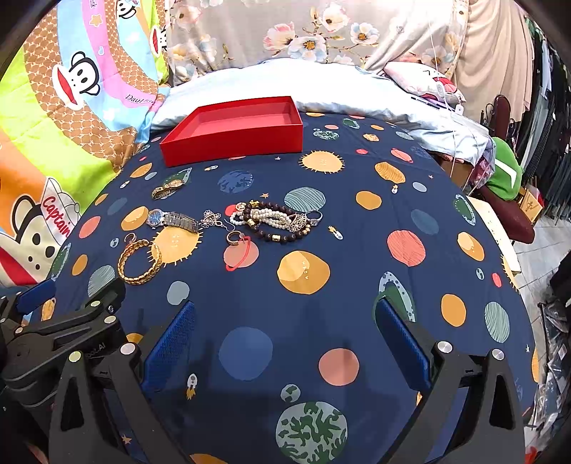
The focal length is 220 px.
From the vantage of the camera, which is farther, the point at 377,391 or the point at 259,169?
the point at 259,169

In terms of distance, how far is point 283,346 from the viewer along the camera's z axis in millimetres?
154

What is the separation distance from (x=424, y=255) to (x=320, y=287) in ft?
0.399

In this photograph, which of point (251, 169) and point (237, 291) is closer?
point (237, 291)

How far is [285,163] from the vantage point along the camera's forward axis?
321 mm

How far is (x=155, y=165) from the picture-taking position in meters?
0.353

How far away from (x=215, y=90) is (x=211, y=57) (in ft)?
1.953

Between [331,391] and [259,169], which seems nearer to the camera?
[331,391]

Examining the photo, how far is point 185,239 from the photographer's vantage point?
0.228m

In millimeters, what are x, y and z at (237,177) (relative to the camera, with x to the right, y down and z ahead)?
(-69, -88, 300)

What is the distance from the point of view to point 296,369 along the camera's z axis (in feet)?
0.463

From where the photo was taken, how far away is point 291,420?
0.115m

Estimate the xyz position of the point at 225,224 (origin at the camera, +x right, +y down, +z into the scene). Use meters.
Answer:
(-0.069, -0.018, 0.241)

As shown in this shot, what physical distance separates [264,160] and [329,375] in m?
0.303

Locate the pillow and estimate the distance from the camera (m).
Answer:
(286, 86), 0.623 m

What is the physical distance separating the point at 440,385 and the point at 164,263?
9.40 inches

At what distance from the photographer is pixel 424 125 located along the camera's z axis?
49.9 centimetres

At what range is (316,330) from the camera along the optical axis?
0.161m
